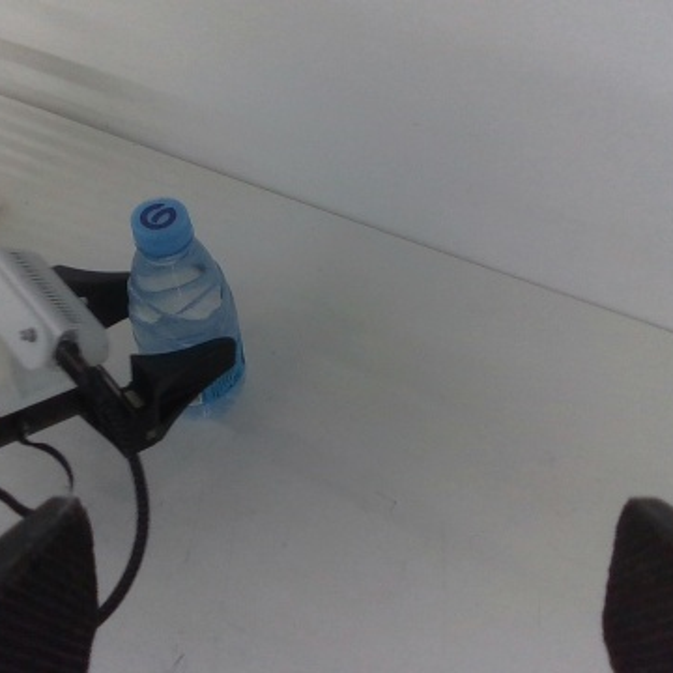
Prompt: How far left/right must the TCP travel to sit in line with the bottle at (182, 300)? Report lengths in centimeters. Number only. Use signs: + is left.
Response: 7.7

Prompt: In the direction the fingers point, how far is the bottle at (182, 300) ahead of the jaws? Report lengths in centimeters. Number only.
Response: 35.1

